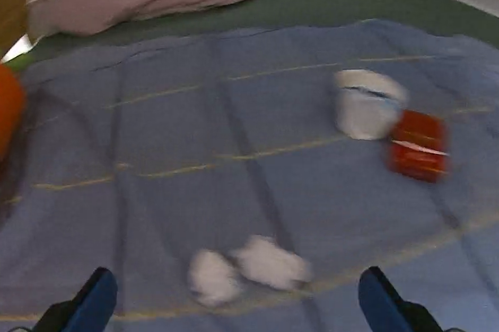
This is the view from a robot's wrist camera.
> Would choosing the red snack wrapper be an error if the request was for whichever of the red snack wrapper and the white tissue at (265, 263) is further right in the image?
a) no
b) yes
a
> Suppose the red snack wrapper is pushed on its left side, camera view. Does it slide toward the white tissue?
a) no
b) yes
a
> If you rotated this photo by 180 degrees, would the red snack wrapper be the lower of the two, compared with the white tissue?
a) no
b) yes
b
